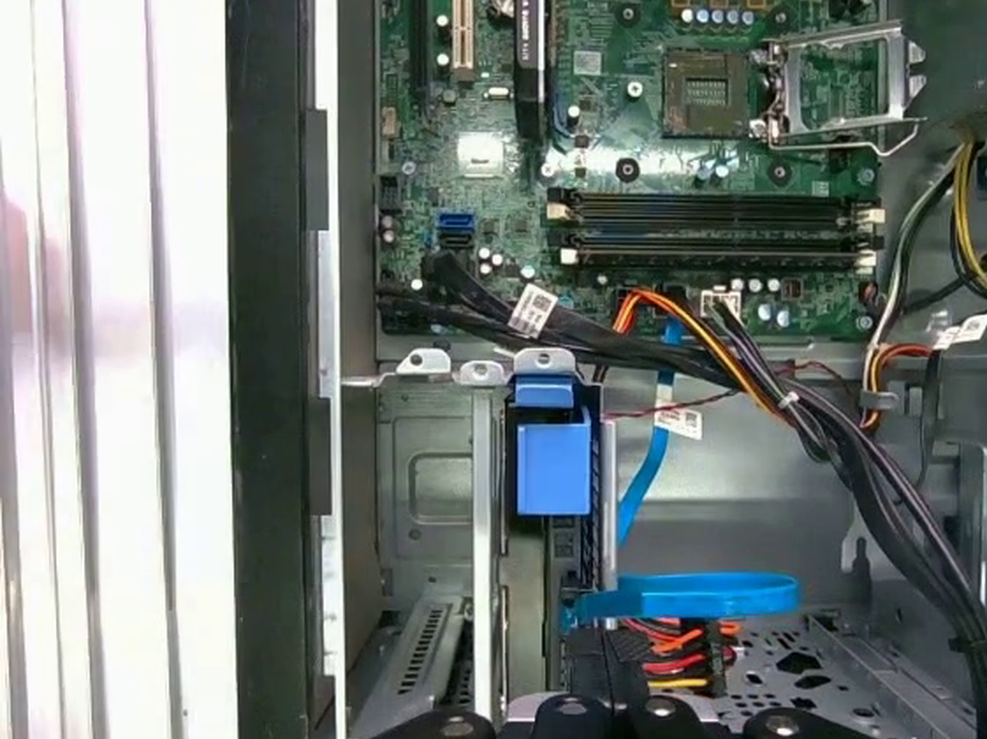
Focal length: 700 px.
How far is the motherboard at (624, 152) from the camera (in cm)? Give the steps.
Physical size ≈ 24.1 cm
Opposite edges: (379, 152), (873, 152)
Apparent size = 873 − 379 = 494 px
Distance = focal length × physical size ÷ apparent size = 700 × 24.1 ÷ 494 = 34.1 cm
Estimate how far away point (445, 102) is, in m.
0.332
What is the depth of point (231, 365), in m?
0.180
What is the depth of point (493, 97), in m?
0.333
